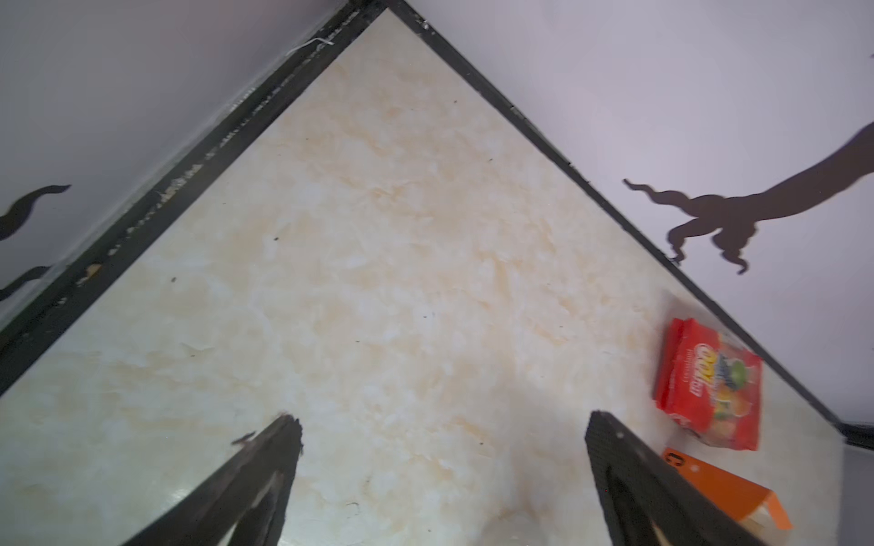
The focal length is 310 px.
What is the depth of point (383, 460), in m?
0.315
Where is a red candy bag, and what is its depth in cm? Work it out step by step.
Location: (708, 381)
Edges: (658, 373), (760, 394)
Size in pixels = √((760 − 658)² + (394 − 373)²) = 104 px
Physical size ≈ 15.2 cm
Depth = focal length × physical size ÷ size in pixels = 310 × 15.2 ÷ 104 = 45.3 cm
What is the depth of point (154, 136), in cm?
28.9
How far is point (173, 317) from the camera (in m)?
0.276
